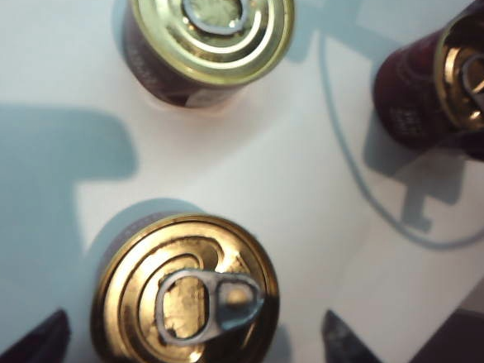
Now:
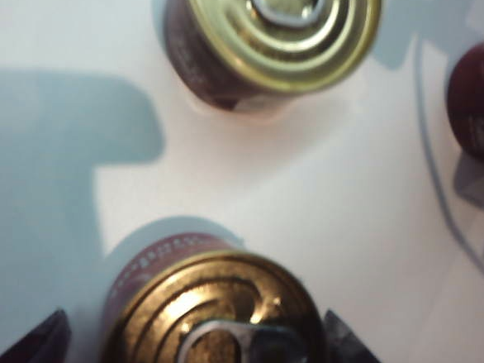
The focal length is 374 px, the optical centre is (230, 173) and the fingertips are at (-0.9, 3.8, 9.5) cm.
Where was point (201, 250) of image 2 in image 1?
[171, 216]
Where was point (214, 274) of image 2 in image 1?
[183, 233]
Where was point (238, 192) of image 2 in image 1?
[198, 174]
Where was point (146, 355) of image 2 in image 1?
[131, 299]
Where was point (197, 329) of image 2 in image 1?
[172, 276]
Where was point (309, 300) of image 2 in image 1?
[263, 252]
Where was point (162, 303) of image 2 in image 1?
[142, 257]
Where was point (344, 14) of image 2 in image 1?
[266, 22]
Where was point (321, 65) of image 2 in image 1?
[249, 63]
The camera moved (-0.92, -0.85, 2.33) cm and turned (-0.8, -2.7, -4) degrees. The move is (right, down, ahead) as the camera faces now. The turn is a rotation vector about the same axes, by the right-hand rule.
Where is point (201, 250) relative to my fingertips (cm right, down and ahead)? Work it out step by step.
Match in image 1: (171, 216)
Lens distortion: small
With the camera's turn undone = (171, 216) rotated by (0.8, 2.7, 4) degrees = (186, 207)
Shift in y = 207 - 250 = -43 px
Pixels from centre = 207 - 173 = 34 px
Depth = (focal length × move down - pixels from centre × move ahead) / shift = (374 × (-0.85) - 34 × 2.33) / (-43) = (-317.9 - 79.22) / (-43) = -397.12 / (-43) = 9.2 cm
Right of the camera = (x - centre x) × depth / focal length = (201 - 230) × 9.2 / 374 = -0.7 cm
Down from the camera = (y - centre y) × depth / focal length = (250 - 173) × 9.2 / 374 = 1.9 cm
Offset = (right, down, depth) - fingertips = (-0.7, 1.9, 9.2) - (-0.9, 3.8, 9.5) = (0.2, -1.9, -0.3) cm
Is that point where the fingertips would close? maybe
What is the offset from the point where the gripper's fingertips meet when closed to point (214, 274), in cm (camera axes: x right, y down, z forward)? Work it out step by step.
Match in image 1: (183, 233)
Lens distortion: small
With the camera's turn undone = (183, 233) rotated by (0.8, 2.7, 4) degrees = (197, 225)
Shift in y = 225 - 274 = -49 px
Pixels from centre = 225 - 173 = 52 px
Depth = (focal length × move down - pixels from centre × move ahead) / shift = (374 × (-0.85) - 52 × 2.33) / (-49) = (-317.9 - 121.16) / (-49) = -439.06 / (-49) = 9.0 cm
Right of the camera = (x - centre x) × depth / focal length = (214 - 230) × 9.0 / 374 = -0.4 cm
Down from the camera = (y - centre y) × depth / focal length = (274 - 173) × 9.0 / 374 = 2.4 cm
Offset = (right, down, depth) - fingertips = (-0.4, 2.4, 9.0) - (-0.9, 3.8, 9.5) = (0.5, -1.4, -0.5) cm
Is that point where the fingertips would close? maybe
